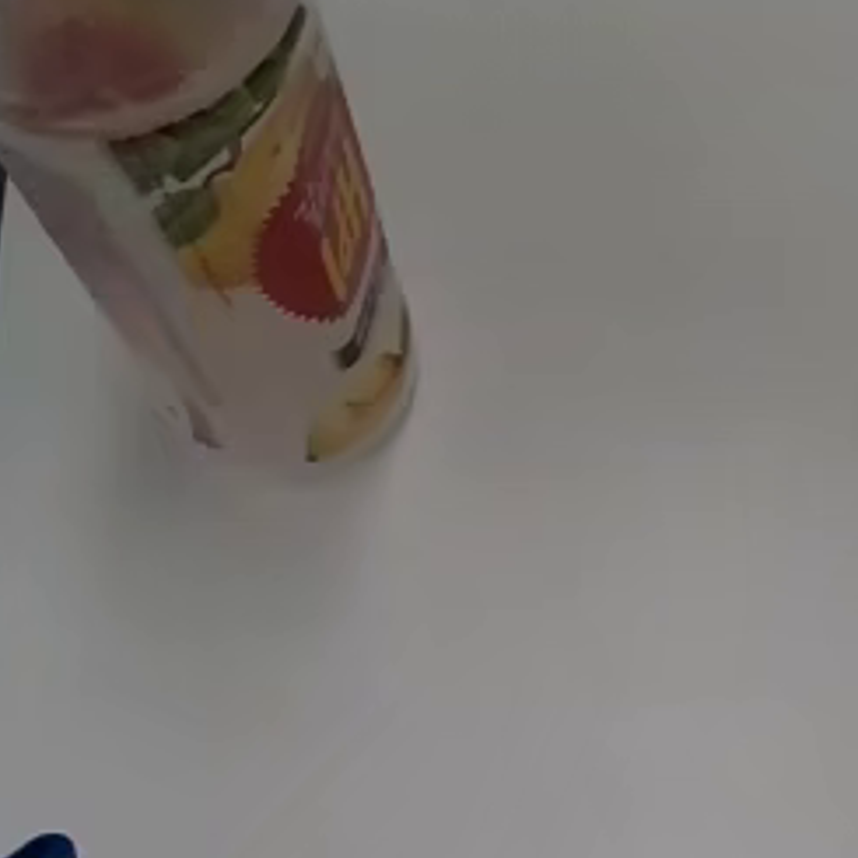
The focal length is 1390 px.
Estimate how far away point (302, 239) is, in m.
0.27
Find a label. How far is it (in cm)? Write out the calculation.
Pixel: (257, 264)
Endpoints: (106, 315), (376, 208)
Apparent size = sqrt((376 - 106)^2 + (315 - 208)^2) = 290 px
Actual size ≈ 6.2 cm
Depth = focal length * actual size / apparent size = 1390 * 6.2 / 290 = 29.7 cm
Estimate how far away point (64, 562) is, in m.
0.34
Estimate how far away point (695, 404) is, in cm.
35.9
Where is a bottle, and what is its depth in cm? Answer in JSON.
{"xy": [127, 15], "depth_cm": 21.5}
